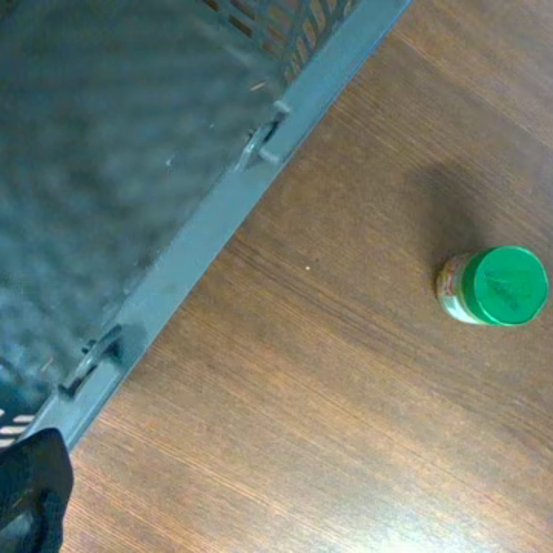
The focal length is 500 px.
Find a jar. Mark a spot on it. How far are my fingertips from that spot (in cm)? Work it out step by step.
Where the fingertips would meet: at (314, 453), depth ≈ 9.5 cm
Jar: at (493, 284), depth ≈ 40.6 cm
Forward = object depth - fingertip depth = 40.6 - 9.5 = 31.1 cm
Right of the fingertips ≈ 14.3 cm
Down from the fingertips ≈ -2.8 cm
Straight-line distance = √(forward² + right² + down²) = √(31.1² + 14.3² + (-2.8)²) = 34.3 cm
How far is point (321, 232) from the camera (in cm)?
47.2
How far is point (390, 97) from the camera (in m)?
0.490
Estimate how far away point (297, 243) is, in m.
0.467
